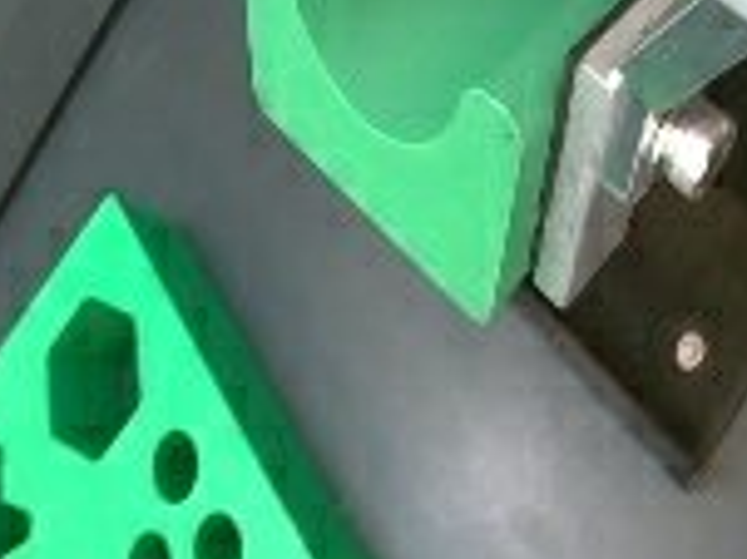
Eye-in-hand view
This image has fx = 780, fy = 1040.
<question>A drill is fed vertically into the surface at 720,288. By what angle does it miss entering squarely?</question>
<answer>About 1°.</answer>
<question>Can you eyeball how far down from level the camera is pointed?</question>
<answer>About 66°.</answer>
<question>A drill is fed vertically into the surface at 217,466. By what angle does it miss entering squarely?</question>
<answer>About 1°.</answer>
